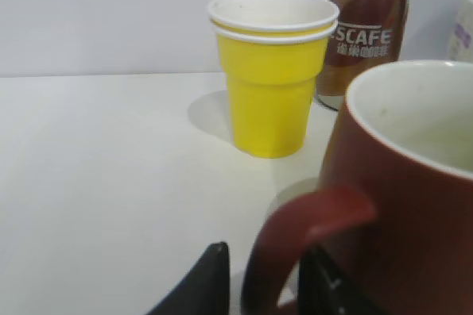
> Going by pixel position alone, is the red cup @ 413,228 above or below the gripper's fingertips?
above
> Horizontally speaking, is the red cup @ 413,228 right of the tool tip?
yep
